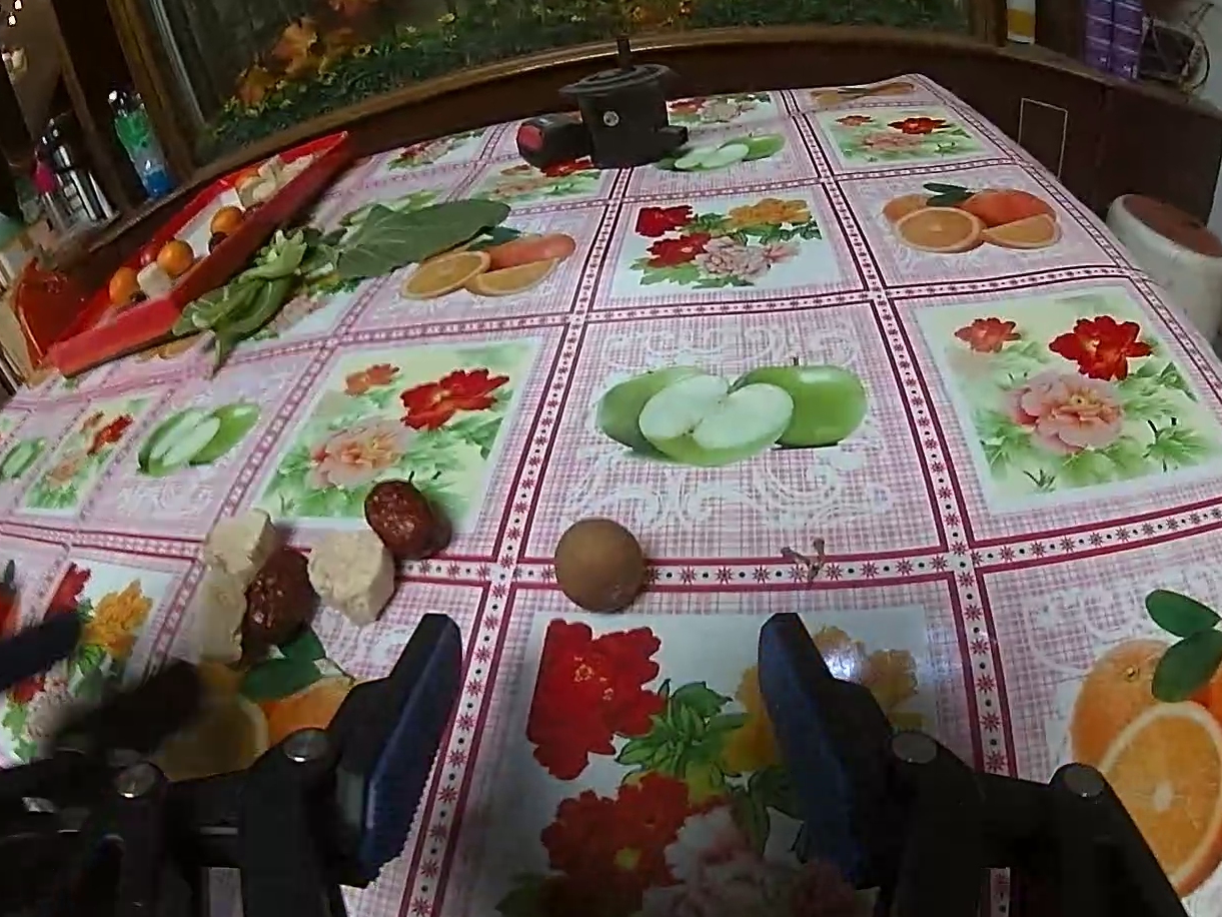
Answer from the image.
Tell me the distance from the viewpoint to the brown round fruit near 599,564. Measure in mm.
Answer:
121 mm
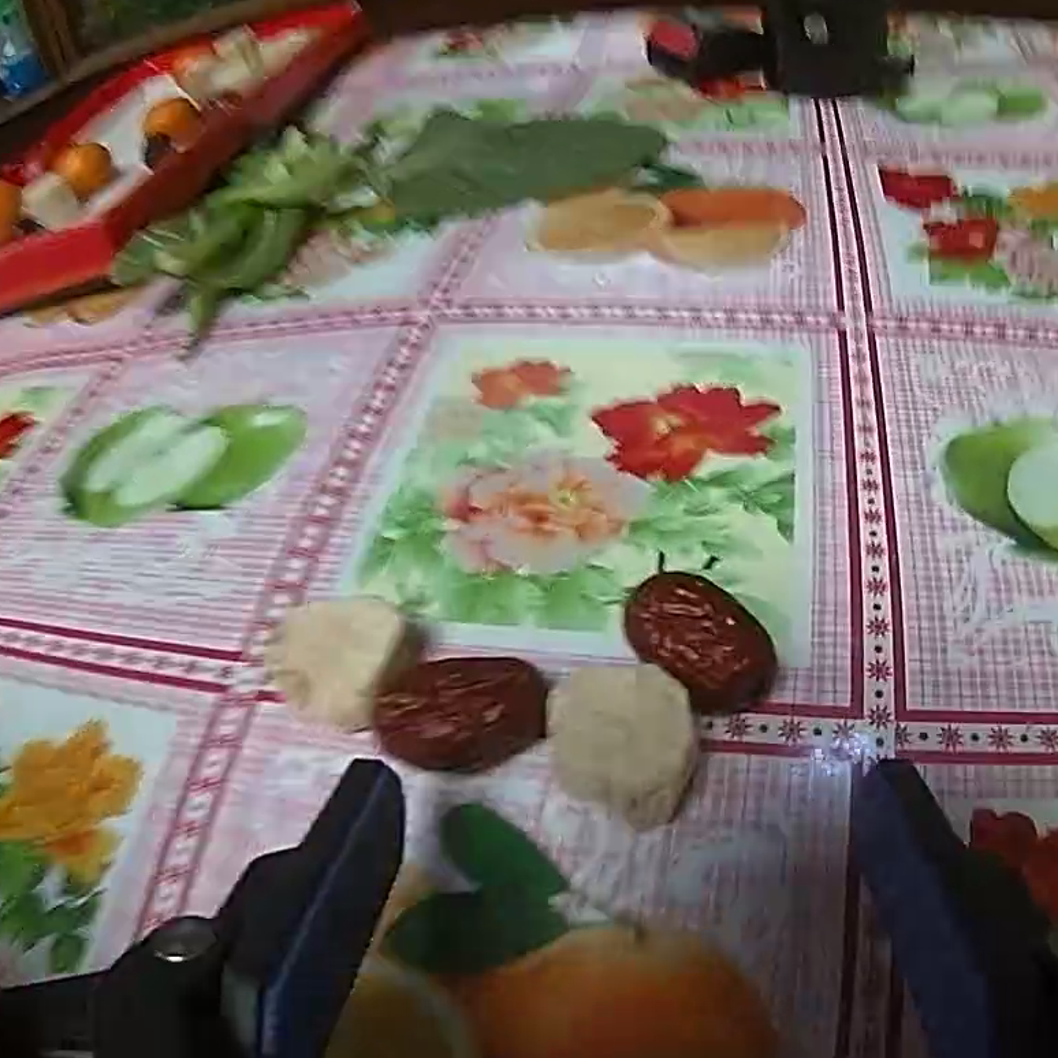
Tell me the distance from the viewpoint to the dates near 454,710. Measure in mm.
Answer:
118 mm
